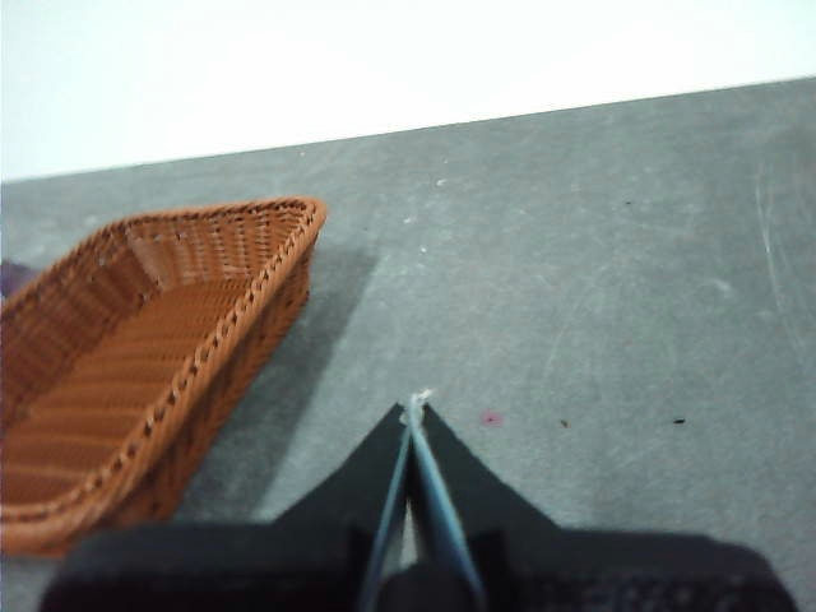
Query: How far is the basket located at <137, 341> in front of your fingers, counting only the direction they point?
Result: 25.7 centimeters.
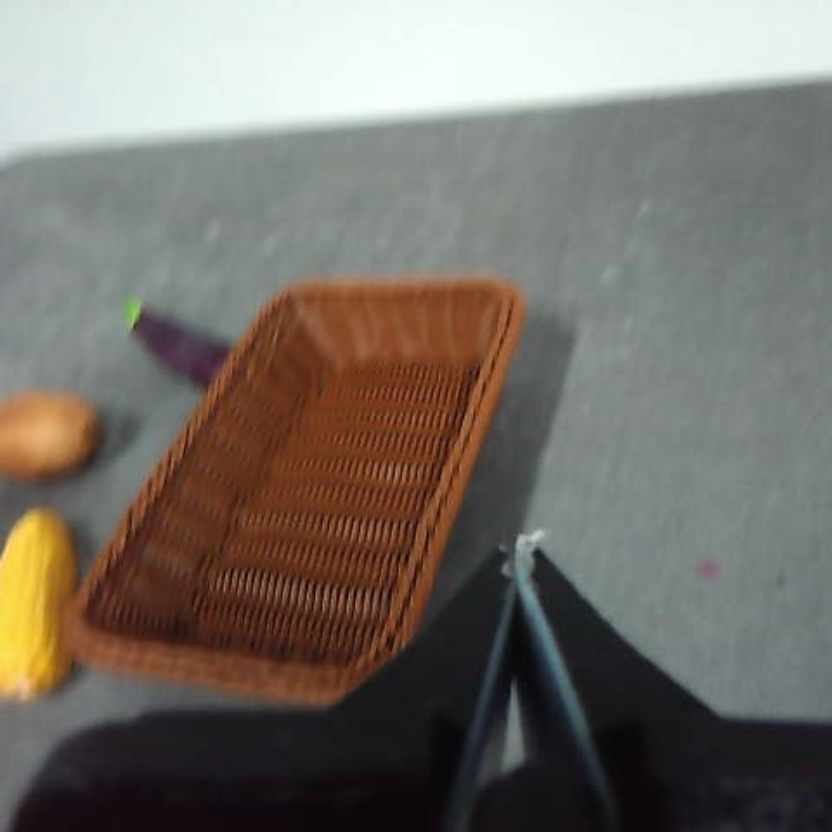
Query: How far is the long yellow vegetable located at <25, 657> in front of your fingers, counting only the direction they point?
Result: 23.0 centimeters.
